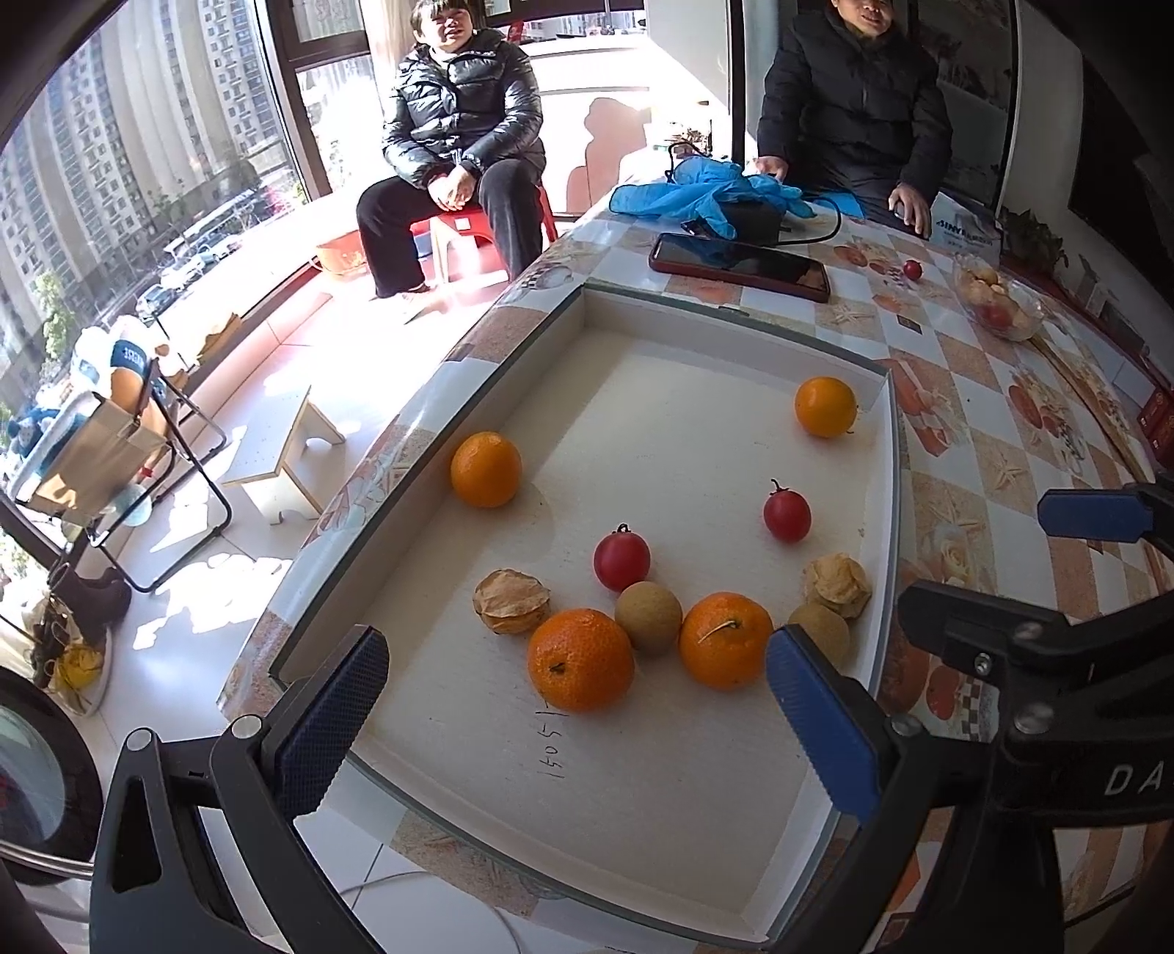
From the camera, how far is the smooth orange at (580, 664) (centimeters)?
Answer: 13.9 centimeters or so.
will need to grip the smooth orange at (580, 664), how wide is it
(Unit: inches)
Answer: 1.4 inches
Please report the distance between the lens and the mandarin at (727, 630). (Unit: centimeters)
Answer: It's 14.3 centimeters away.
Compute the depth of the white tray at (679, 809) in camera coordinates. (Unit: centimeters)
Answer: Looks like 13.4 centimeters.
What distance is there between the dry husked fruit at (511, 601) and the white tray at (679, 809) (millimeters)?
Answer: It comes to 102 millimeters.
